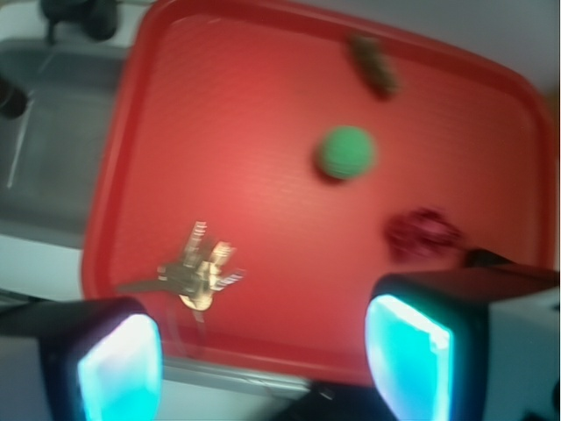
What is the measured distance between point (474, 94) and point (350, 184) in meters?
0.161

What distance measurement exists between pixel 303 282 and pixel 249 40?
21.6 centimetres

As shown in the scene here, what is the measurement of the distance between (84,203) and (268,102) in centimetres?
17.5

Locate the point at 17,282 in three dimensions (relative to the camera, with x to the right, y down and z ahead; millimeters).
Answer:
(-205, 56, 221)

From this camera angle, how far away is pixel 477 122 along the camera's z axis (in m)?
0.262

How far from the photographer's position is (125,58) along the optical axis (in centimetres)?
24.4

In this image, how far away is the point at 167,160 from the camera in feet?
0.779

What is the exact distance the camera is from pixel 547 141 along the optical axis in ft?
0.860

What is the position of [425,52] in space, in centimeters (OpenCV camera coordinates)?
(14.8, -15.1, 25.5)

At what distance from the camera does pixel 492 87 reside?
267mm

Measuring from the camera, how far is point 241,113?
24.6 centimetres

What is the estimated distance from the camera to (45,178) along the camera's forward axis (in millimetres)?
230

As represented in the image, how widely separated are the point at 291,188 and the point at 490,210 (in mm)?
187

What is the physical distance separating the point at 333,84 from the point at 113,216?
8.55 inches

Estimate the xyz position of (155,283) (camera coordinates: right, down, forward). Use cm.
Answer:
(-8.8, 5.5, 22.7)

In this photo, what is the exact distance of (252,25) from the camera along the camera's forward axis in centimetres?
25.4

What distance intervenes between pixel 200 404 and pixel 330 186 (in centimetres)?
20.7

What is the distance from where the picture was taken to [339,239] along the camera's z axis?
24.1 centimetres
